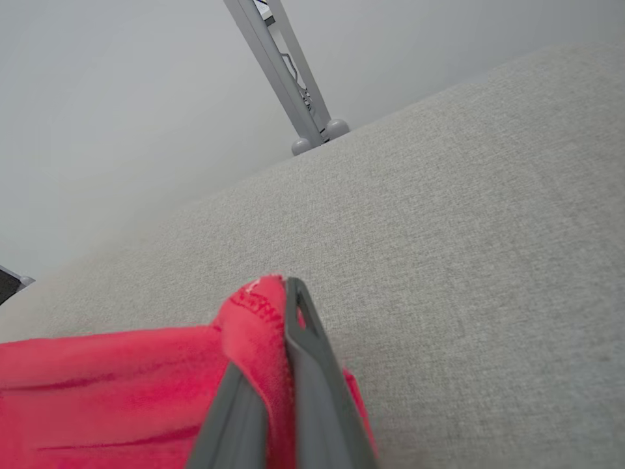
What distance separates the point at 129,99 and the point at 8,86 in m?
0.230

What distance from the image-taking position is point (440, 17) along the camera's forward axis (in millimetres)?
528

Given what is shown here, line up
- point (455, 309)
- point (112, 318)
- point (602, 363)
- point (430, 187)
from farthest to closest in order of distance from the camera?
point (112, 318), point (430, 187), point (455, 309), point (602, 363)

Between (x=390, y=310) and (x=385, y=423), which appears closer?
(x=385, y=423)

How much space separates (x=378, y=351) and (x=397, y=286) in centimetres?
3.9

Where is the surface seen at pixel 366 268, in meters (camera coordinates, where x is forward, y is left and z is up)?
(0.199, -0.033, -0.021)

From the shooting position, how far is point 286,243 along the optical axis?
0.812 feet

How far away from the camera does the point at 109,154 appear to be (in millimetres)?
659

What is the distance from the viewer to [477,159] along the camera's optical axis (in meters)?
0.228

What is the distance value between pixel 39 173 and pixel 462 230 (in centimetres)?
87.7

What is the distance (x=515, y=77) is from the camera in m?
0.282

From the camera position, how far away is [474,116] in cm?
26.5

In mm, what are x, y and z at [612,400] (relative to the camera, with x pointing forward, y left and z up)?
(118, -109, -60)

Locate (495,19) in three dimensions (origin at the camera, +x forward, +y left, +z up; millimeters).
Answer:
(531, -277, 328)

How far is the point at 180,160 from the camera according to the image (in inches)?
26.64

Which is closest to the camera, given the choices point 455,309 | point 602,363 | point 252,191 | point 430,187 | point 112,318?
point 602,363

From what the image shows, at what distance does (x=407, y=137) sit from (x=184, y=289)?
228mm

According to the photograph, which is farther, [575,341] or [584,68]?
[584,68]

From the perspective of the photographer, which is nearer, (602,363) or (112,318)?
(602,363)

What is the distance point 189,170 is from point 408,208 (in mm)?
594

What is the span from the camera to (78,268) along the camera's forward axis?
0.427 meters

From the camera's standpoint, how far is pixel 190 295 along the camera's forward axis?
0.832ft

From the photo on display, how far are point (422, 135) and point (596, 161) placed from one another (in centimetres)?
11.7
